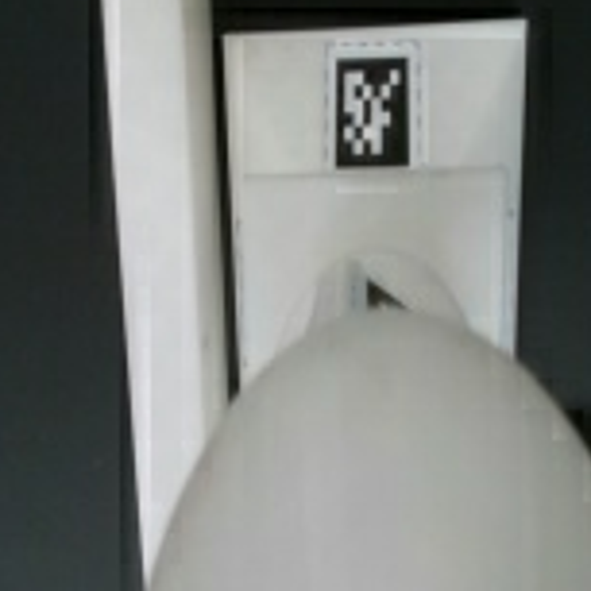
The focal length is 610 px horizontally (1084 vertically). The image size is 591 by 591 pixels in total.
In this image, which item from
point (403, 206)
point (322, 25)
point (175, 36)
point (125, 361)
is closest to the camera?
point (403, 206)

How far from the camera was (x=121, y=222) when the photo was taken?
167 millimetres

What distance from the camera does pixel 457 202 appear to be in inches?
4.86

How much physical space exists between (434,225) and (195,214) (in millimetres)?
70

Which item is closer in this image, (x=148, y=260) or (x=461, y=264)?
(x=461, y=264)

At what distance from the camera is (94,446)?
0.211 metres

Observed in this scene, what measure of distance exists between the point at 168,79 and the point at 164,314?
35 millimetres

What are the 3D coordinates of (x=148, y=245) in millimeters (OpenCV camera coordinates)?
(-39, -7, 167)

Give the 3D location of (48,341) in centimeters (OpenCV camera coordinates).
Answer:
(-8.1, 0.9, 20.7)

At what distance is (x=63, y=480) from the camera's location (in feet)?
0.702

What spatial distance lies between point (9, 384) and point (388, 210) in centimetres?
14.4

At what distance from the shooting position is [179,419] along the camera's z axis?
0.569 ft

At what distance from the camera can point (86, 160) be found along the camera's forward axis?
0.646ft

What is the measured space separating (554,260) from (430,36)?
0.056m

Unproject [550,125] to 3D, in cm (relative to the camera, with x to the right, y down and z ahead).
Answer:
(7.6, -2.9, 17.9)

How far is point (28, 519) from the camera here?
0.218 metres

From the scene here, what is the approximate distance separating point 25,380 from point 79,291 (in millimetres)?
27

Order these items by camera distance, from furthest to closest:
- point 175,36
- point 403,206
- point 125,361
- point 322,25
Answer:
1. point 125,361
2. point 322,25
3. point 175,36
4. point 403,206

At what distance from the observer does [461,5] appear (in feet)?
0.580

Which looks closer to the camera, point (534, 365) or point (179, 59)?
point (179, 59)

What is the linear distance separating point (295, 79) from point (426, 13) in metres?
0.040

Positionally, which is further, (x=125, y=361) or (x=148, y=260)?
(x=125, y=361)

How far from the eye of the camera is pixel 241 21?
0.185 meters
